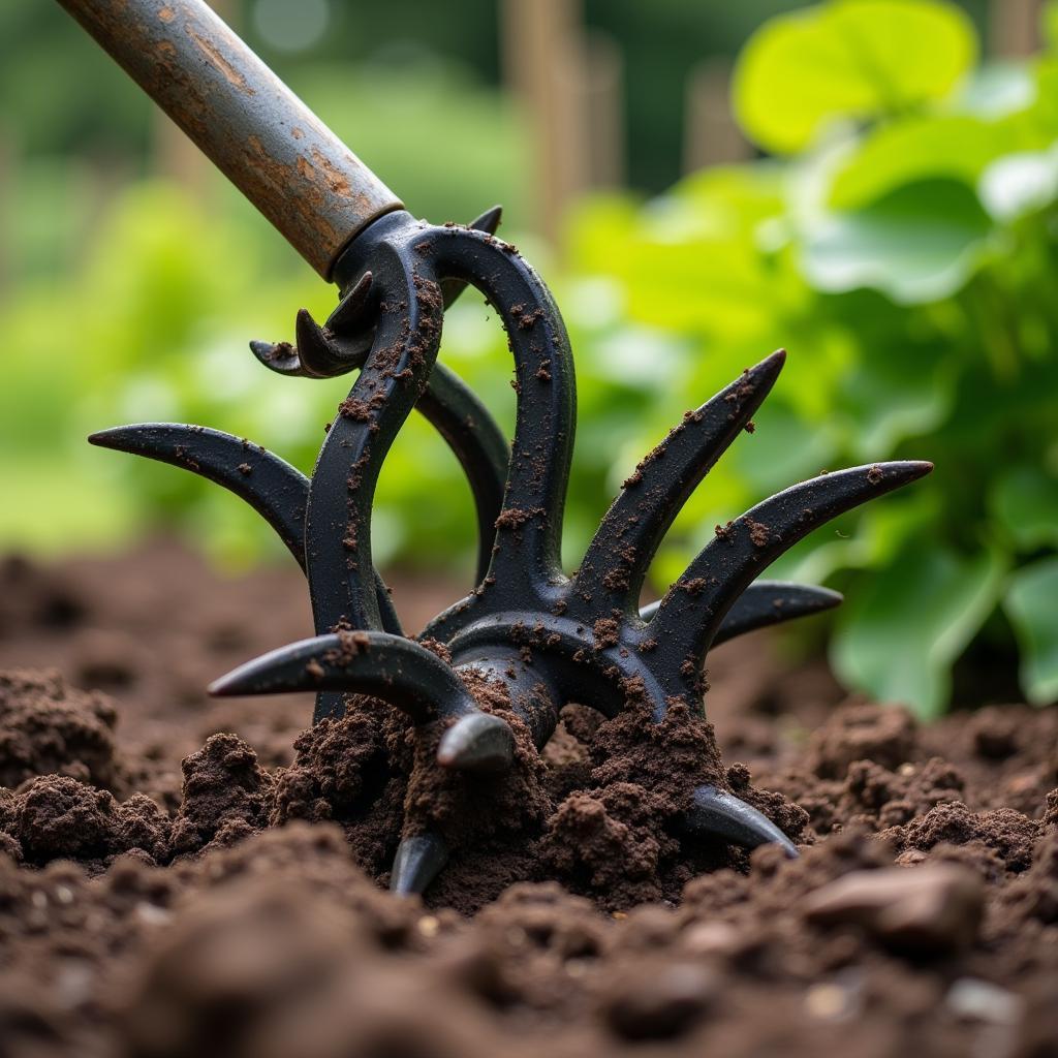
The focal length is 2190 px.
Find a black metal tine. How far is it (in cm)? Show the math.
Pixel: (368, 448)
Endpoints: (320, 632), (415, 261)
Span in the image = sqrt((415 - 320)^2 + (632 - 261)^2) = 383 px
Actual span: about 11.1 cm
Depth = focal length * actual span / span in the image = 2190 * 11.1 / 383 = 63.5 cm
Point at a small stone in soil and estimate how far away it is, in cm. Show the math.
Pixel: (905, 906)
Endpoints: (807, 901), (981, 910)
Span in the image = sqrt((981 - 807)^2 + (910 - 901)^2) = 174 px
Actual span: about 4.0 cm
Depth = focal length * actual span / span in the image = 2190 * 4.0 / 174 = 50.3 cm
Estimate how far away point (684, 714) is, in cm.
62.7
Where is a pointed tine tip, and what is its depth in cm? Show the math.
Pixel: (276, 671)
Endpoints: (209, 693), (335, 646)
Span in the image = sqrt((335 - 209)^2 + (693 - 646)^2) = 134 px
Actual span: about 3.5 cm
Depth = focal length * actual span / span in the image = 2190 * 3.5 / 134 = 57.2 cm
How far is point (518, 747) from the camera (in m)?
0.607
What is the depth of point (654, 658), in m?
0.639
